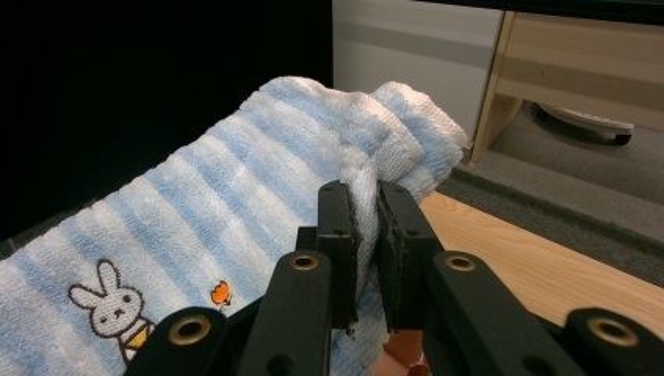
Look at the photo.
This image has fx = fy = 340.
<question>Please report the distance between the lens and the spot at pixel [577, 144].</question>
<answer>The spot at pixel [577, 144] sits about 1481 mm away.</answer>
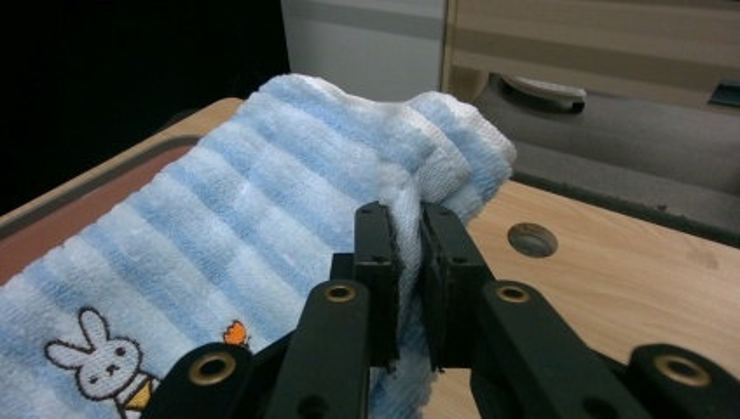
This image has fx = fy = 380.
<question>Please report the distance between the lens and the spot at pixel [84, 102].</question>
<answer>The spot at pixel [84, 102] sits about 1218 mm away.</answer>
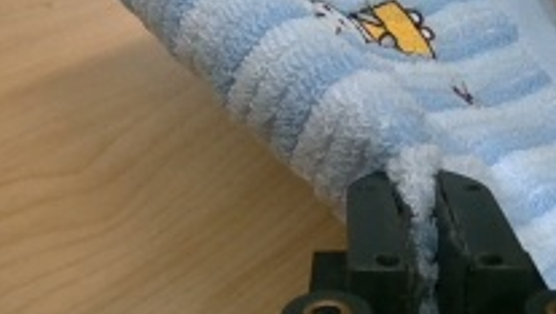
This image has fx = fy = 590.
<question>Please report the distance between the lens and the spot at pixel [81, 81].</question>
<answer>The spot at pixel [81, 81] sits about 258 mm away.</answer>
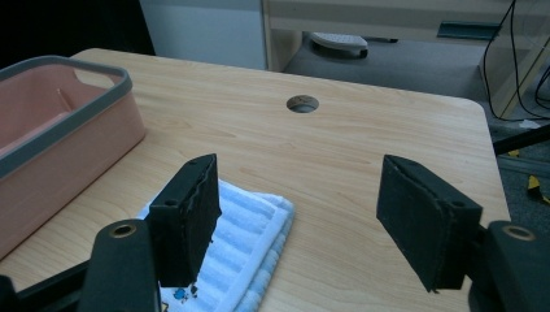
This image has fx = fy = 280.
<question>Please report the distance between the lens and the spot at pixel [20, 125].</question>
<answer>The spot at pixel [20, 125] sits about 399 mm away.</answer>
